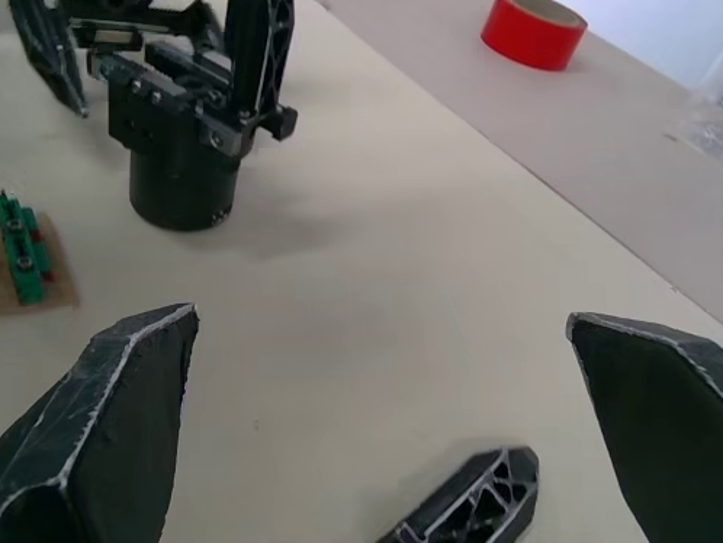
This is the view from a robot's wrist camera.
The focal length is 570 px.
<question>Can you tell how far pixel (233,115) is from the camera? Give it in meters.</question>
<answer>0.219 m</answer>
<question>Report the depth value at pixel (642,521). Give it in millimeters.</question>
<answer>86 mm</answer>
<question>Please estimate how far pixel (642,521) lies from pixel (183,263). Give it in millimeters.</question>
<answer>193 mm</answer>
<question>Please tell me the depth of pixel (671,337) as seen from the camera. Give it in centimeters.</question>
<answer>7.8 cm</answer>
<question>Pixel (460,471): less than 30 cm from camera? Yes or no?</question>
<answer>Yes</answer>
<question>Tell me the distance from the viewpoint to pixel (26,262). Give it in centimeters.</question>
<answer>19.8 cm</answer>
